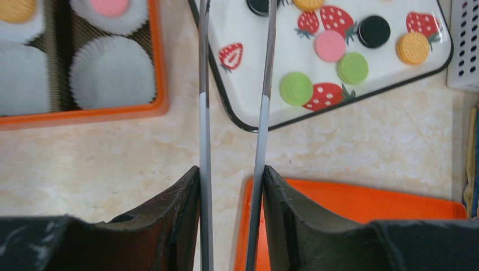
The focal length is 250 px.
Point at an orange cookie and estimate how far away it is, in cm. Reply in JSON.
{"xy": [20, 12], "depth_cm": 27.3}
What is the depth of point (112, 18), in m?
0.298
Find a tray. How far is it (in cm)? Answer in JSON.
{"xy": [238, 27], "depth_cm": 32.2}
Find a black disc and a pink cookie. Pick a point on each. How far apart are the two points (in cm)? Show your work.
Black disc: pixel (374, 29), depth ≈ 34.3 cm
Pink cookie: pixel (330, 44), depth ≈ 33.7 cm
Offset across the image ≈ 7.1 cm
Depth offset = 34.3 − 33.7 = 0.6 cm
Total distance = √(offset across the image² + depth offset²) = √(7.1² + 0.6²) = 7.1 cm
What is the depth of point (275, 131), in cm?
32.5
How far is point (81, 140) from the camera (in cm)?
28.8
